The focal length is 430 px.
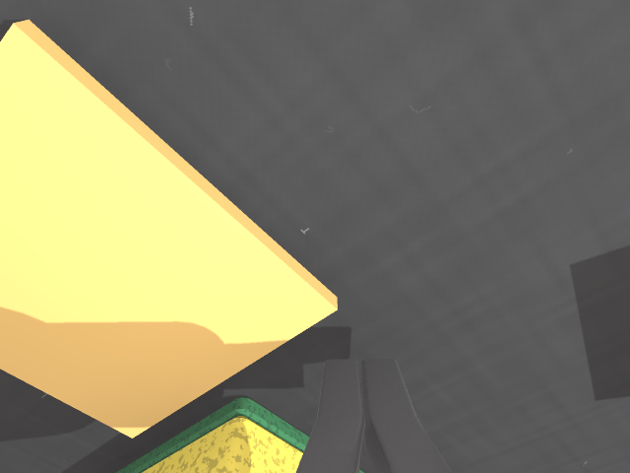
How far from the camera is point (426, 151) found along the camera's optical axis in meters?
0.091

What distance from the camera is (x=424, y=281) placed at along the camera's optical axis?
11.0 centimetres

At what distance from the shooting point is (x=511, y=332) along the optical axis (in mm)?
120

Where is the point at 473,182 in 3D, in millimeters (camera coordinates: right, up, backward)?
(35, 12, -95)

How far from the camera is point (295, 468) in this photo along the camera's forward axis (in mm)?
133

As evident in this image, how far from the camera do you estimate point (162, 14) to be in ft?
0.252

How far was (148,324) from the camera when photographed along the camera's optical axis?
0.112 metres

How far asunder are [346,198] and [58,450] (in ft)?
0.465

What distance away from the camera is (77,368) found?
4.80 inches

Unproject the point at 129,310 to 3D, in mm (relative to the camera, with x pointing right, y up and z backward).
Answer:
(-47, -19, -110)

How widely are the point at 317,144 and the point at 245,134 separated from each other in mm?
15

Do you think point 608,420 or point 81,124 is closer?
point 81,124

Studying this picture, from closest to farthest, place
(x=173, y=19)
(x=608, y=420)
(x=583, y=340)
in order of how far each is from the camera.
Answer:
(x=173, y=19), (x=583, y=340), (x=608, y=420)

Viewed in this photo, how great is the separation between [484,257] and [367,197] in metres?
0.034

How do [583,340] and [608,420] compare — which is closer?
[583,340]

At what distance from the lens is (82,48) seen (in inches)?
3.15

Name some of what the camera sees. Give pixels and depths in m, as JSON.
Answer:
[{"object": "tile", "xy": [124, 253], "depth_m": 0.100}]

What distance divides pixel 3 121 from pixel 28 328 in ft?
0.189
